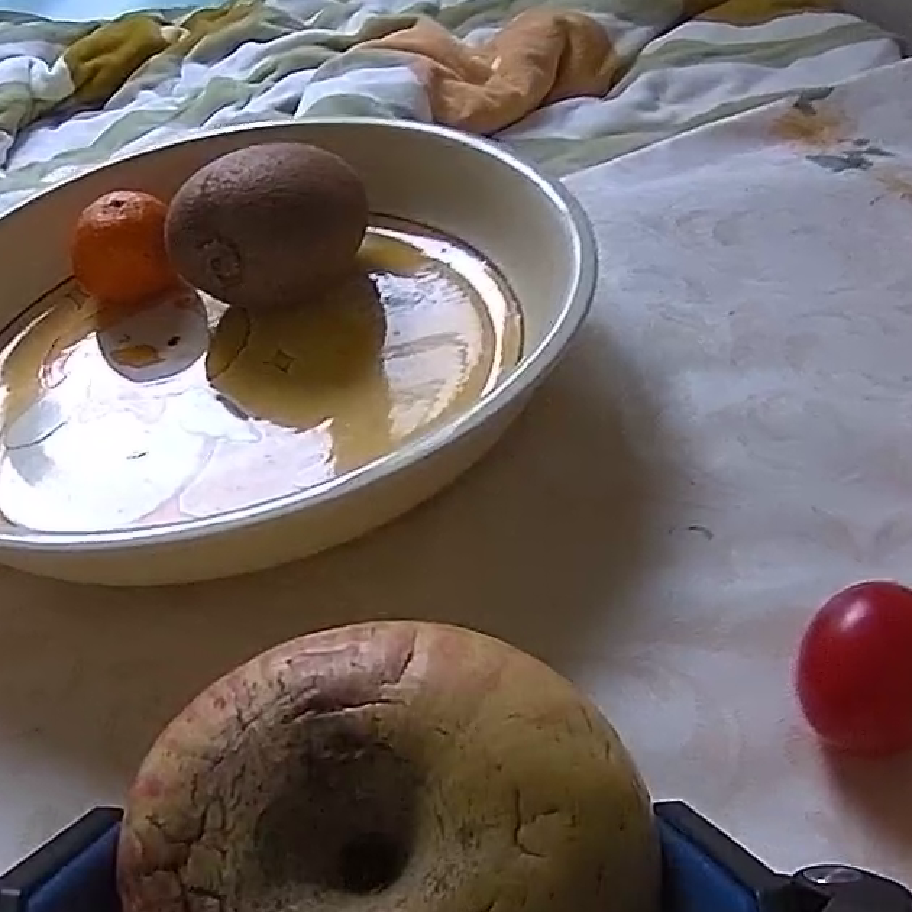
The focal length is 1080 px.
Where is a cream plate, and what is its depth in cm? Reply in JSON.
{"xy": [523, 372], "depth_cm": 21.7}
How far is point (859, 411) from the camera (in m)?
0.25
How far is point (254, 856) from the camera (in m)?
0.12
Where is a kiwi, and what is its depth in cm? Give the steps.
Position in the image: (267, 225)
Opposite edges: (167, 250), (368, 206)
Apparent span = √((368 - 167)² + (250 - 206)²) = 206 px
True span ≈ 5.6 cm
Depth = focal length · true span / apparent span = 1080 · 5.6 / 206 = 29.4 cm
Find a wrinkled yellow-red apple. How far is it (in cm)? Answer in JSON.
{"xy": [390, 873], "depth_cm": 11.9}
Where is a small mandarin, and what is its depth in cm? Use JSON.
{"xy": [125, 243], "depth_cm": 29.4}
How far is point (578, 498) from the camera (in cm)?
23.9
